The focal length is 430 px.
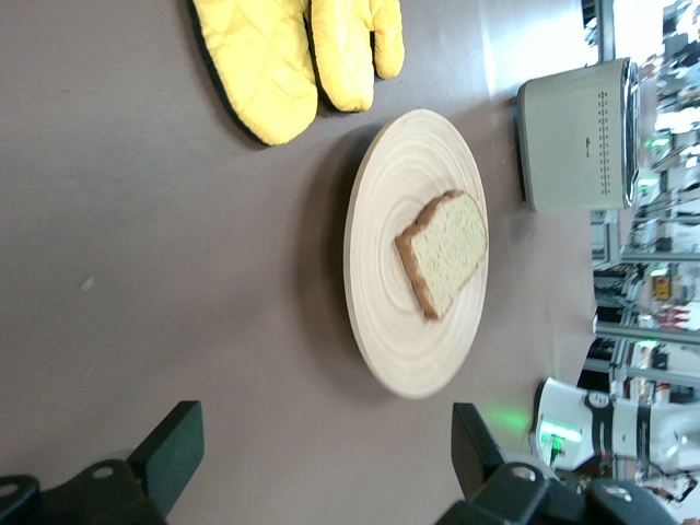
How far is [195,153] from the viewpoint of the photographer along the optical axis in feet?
0.926

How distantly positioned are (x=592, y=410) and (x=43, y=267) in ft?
3.247

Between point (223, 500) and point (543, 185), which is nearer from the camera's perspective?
point (223, 500)

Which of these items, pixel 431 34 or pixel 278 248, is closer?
pixel 278 248

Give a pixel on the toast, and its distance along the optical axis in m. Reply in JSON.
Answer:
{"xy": [447, 252], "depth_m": 0.497}

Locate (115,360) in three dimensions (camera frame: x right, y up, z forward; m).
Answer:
(-0.139, -0.054, 0.245)

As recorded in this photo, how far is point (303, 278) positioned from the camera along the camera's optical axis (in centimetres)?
36.4

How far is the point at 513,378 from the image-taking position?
81.2cm

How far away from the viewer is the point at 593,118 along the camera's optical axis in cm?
69.3

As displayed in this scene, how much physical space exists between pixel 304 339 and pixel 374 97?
0.844ft

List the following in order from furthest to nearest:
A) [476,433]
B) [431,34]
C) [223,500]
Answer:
[431,34] > [223,500] > [476,433]

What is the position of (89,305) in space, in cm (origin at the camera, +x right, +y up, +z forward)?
(-14.7, -2.1, 23.4)

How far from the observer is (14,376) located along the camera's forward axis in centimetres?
20.9

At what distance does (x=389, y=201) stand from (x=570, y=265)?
3.049ft

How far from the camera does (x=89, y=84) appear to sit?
0.231 metres

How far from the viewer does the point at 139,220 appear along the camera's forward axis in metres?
0.254

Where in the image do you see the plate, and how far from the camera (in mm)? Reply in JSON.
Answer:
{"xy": [382, 272], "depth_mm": 433}

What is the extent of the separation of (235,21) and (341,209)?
177 mm

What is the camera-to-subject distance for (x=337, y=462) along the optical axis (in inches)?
15.95
